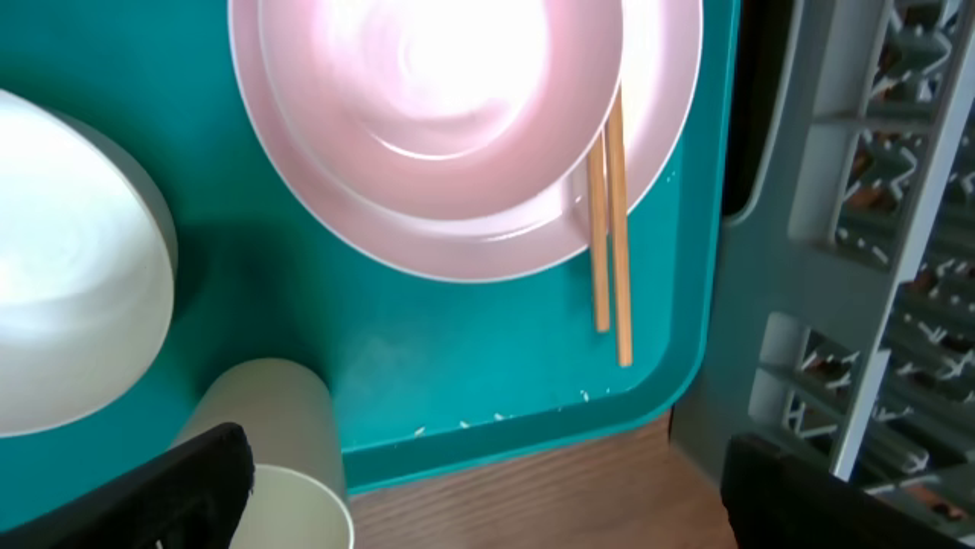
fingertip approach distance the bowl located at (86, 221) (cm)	11.0
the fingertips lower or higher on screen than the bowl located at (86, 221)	lower
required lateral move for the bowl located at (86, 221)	left
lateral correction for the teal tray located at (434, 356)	left
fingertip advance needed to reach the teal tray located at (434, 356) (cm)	14.1
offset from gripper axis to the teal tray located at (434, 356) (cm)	2.7 to the left / 7.7 down
